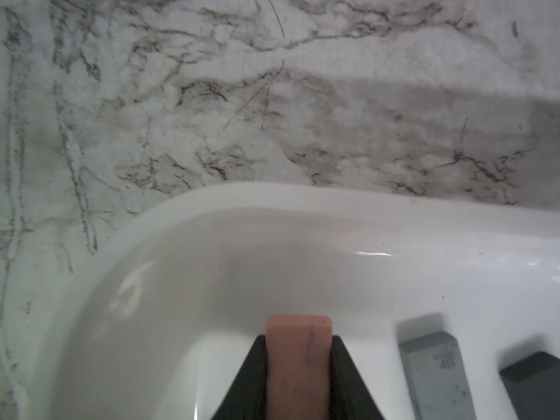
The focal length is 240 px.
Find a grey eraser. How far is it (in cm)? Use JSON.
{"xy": [434, 374], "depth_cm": 10.3}
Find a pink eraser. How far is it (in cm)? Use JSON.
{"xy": [299, 367], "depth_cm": 7.7}
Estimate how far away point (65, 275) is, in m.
0.11
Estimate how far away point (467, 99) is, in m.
0.11
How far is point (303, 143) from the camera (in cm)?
11.4
